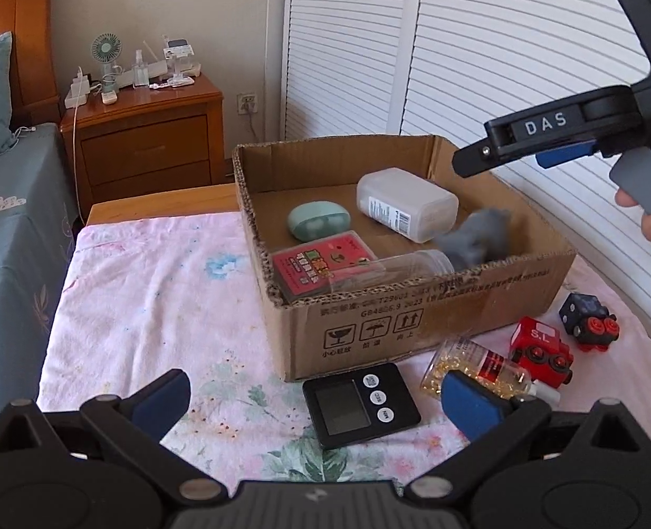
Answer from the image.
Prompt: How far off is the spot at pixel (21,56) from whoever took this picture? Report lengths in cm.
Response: 78.2

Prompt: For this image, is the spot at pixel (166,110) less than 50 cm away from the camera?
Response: no

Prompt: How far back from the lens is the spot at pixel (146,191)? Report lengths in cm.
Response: 109.9

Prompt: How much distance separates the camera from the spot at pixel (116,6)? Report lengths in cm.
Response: 98.6

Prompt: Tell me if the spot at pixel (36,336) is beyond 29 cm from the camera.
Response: yes

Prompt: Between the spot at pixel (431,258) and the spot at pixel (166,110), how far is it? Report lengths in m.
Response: 0.962

